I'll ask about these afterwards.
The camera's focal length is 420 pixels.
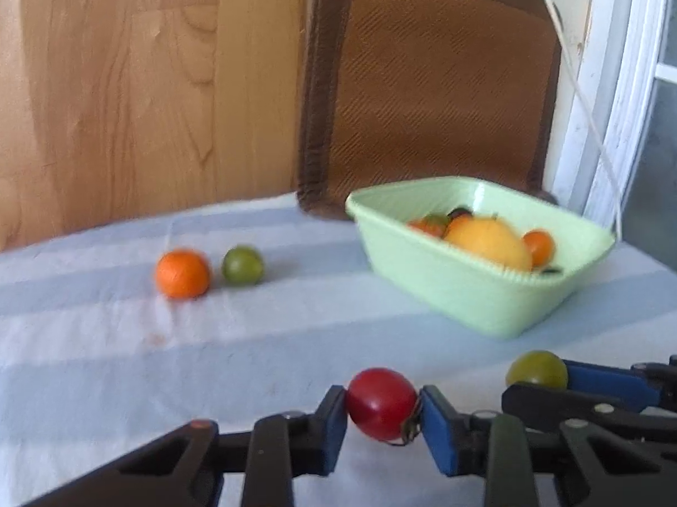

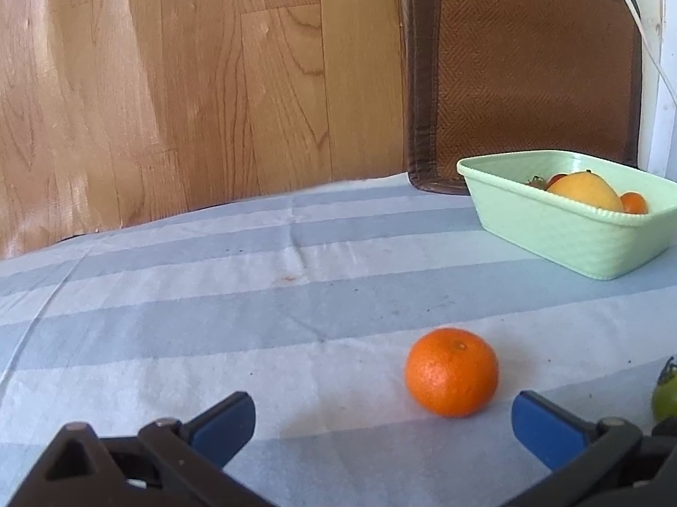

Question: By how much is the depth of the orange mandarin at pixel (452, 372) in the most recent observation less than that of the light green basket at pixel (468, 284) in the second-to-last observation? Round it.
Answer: 3 in

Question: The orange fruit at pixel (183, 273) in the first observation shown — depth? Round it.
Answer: 10 in

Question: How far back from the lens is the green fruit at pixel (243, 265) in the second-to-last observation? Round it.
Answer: 10 in

